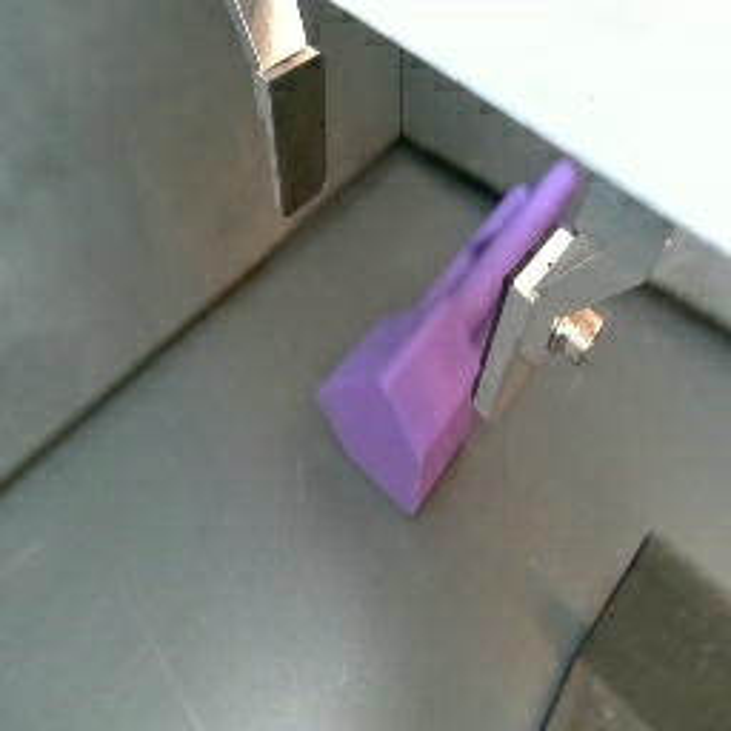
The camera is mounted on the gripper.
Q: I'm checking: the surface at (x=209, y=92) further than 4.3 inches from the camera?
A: Yes.
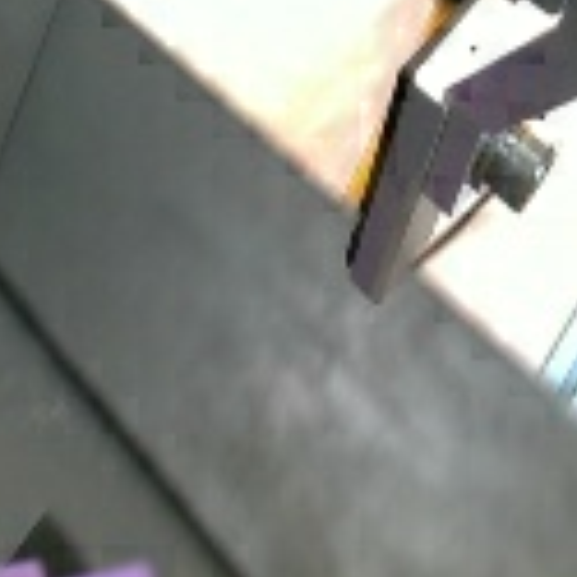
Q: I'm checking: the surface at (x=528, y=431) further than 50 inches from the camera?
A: No.
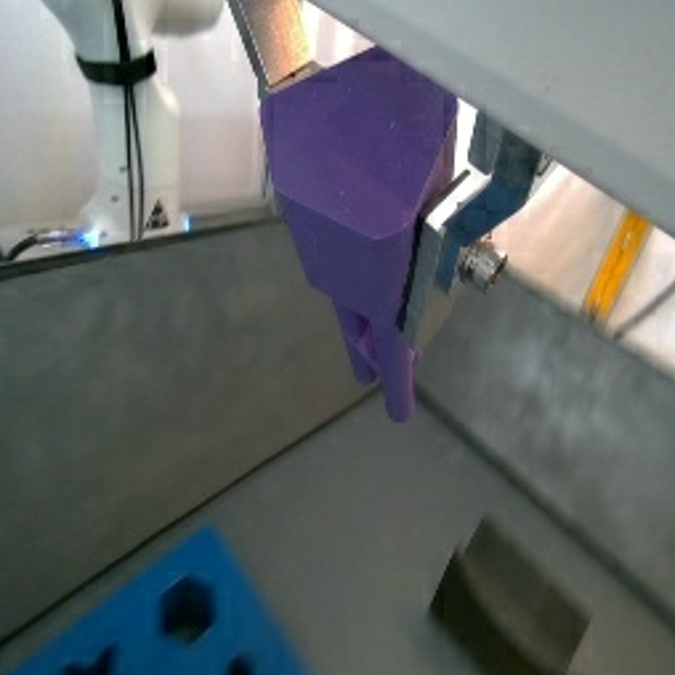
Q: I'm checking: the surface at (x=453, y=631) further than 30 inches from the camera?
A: No.
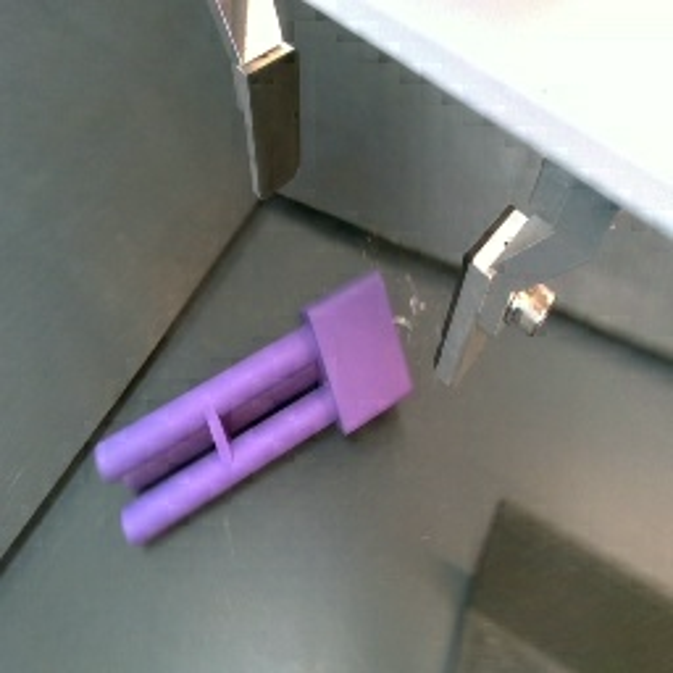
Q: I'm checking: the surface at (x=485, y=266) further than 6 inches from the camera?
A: No.
